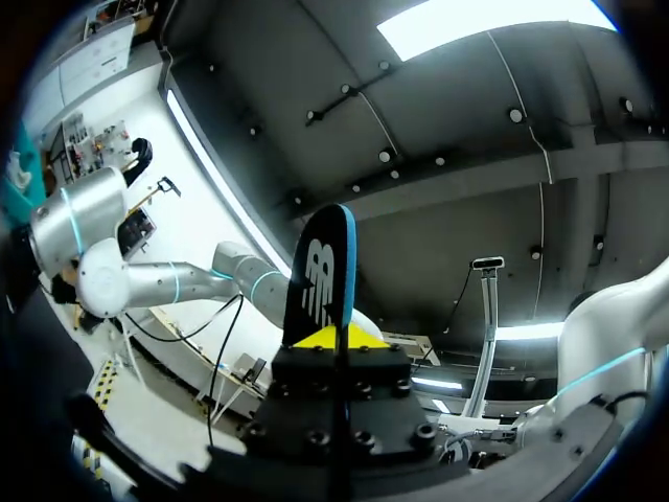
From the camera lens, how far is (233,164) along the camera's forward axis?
8.979ft

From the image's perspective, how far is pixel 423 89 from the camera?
1.52 meters

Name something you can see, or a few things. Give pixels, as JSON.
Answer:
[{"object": "insole", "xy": [324, 273]}]

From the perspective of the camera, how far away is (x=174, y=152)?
2.30 metres

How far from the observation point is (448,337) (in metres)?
3.33

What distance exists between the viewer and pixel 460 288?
268.5cm

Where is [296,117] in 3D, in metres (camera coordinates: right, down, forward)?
(-0.530, -1.600, 2.372)

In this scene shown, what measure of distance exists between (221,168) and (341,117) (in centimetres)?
170.8

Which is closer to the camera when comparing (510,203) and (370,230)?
(510,203)

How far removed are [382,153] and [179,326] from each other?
124.36 inches

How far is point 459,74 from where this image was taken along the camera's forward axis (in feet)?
4.11

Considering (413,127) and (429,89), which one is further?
(413,127)

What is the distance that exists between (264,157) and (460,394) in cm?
601.4

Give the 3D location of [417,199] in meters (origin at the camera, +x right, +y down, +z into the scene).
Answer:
(0.747, -0.449, 1.974)

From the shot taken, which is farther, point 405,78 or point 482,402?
point 405,78

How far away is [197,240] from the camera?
2.53 m

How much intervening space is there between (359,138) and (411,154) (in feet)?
1.94

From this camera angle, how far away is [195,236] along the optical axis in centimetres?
252.3
